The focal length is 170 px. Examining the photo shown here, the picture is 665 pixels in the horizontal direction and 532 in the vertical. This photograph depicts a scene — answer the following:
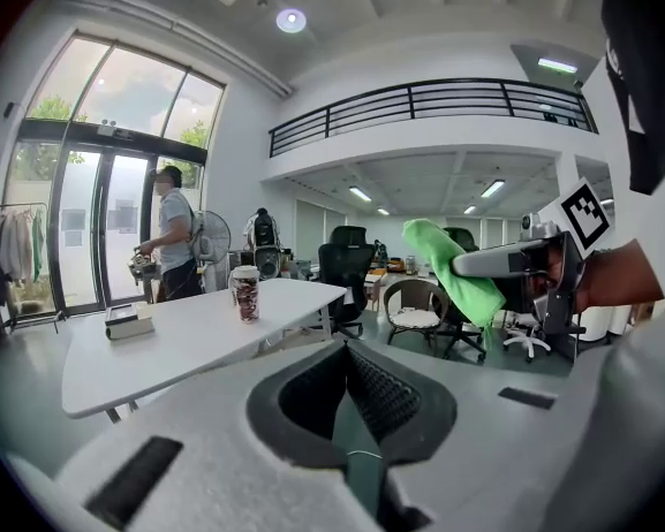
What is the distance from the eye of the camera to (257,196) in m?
3.587

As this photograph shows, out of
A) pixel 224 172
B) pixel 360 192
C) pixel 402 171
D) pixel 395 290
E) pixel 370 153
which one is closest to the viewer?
pixel 395 290

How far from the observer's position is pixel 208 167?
2607 millimetres

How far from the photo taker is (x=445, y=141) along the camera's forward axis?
1.699 meters

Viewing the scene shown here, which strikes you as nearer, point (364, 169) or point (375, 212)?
point (364, 169)

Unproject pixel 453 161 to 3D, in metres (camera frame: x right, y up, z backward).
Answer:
(2.206, 1.901, -2.438)

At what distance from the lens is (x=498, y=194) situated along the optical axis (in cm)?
333.8

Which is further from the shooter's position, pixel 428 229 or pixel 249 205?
pixel 249 205

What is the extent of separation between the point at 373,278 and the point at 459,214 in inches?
196.08

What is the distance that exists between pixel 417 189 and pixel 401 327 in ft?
13.802

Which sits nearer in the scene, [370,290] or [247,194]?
[370,290]

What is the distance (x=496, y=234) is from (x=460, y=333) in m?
5.535

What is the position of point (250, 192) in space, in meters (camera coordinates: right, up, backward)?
(-1.794, 1.566, -3.416)

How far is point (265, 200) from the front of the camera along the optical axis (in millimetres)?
3778

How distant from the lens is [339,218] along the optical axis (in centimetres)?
652.3

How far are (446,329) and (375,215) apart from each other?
5873mm

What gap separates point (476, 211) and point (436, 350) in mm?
5921

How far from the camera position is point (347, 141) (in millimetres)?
2415

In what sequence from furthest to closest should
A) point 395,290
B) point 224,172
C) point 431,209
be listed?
1. point 431,209
2. point 224,172
3. point 395,290

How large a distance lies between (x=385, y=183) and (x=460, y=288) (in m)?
4.544

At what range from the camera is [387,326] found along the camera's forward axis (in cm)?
221.1

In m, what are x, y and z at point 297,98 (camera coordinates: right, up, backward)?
(-0.906, 4.030, -3.120)

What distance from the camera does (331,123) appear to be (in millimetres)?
2699
